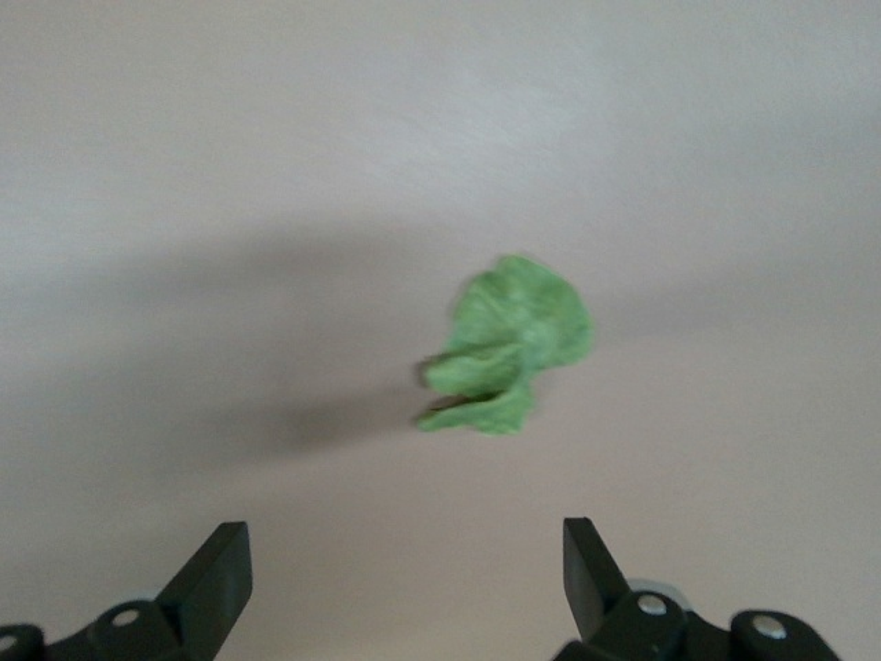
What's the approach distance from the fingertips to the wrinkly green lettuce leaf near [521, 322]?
~6.4 inches
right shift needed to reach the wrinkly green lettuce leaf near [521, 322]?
yep
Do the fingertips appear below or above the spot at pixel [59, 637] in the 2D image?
above
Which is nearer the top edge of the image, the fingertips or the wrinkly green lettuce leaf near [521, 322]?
the wrinkly green lettuce leaf near [521, 322]
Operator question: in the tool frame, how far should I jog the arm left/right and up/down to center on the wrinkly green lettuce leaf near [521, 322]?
right by 2.3 inches, up by 1.9 inches
